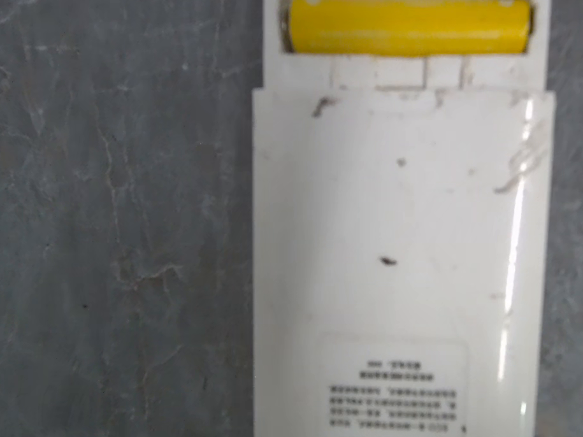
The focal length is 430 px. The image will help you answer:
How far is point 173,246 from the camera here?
126 millimetres

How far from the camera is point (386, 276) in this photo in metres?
0.07

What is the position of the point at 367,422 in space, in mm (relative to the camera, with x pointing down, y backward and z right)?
(36, -77, 14)

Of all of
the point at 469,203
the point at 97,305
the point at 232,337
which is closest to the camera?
the point at 469,203

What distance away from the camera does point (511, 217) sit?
68 millimetres

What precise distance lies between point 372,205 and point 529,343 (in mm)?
37

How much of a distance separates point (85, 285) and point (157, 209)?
3.2 cm

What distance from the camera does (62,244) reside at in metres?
0.14

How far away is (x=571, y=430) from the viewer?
3.05 inches

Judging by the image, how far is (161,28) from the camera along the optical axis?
0.425ft

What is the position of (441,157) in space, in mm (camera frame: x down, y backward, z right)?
(-10, -72, 26)

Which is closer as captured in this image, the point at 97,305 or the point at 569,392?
the point at 569,392

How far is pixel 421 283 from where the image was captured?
73 mm

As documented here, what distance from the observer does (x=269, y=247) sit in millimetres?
83

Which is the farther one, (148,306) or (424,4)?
(148,306)

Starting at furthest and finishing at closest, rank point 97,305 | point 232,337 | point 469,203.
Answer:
1. point 97,305
2. point 232,337
3. point 469,203

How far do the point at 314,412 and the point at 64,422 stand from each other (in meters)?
0.10

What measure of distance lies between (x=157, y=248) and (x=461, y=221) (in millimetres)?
87

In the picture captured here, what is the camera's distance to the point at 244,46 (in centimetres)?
11.8

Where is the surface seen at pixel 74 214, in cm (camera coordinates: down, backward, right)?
(0.0, -14.2, -6.0)

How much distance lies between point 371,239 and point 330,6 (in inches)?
1.55

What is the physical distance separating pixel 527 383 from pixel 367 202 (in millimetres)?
42
